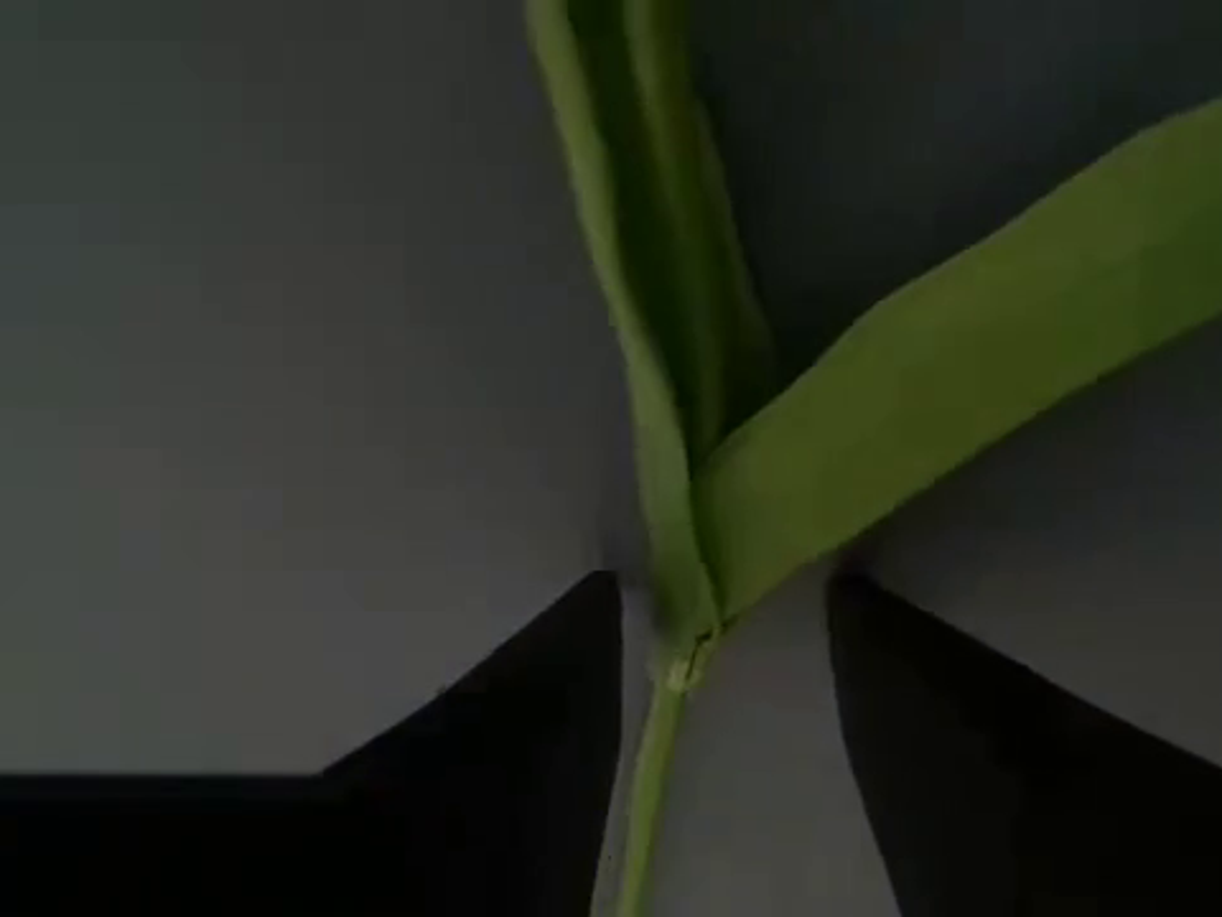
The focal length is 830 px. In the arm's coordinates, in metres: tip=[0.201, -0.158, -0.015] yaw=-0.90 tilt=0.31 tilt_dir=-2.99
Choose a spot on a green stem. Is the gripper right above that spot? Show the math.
Green stem: pixel (663, 510)
Going straight down, the gripper lands at: (736, 602)
Error right in the picture ≈ -0.009 m
Error up in the picture ≈ 0.020 m
Picture right, in the arm's axes = (cos(yaw), sin(yaw)) = (cos(-0.90), sin(-0.90)) = (0.622, -0.783)
Picture up, in the arm's axes = (-sin(yaw), cos(yaw)) = (0.783, 0.622)
Move = error right · picture right + error up · picture up = -0.009 · (0.622, -0.783) + 0.020 · (0.783, 0.622) = (0.010, 0.019) m
New position = tip + move = (0.201, -0.158) + (0.010, 0.019) = (0.211, -0.139) m
Distance to move = √(0.010² + 0.019²) = 0.021 m
Lined up (within 0.02 m)? 0.021 ≥ 0.02, so no
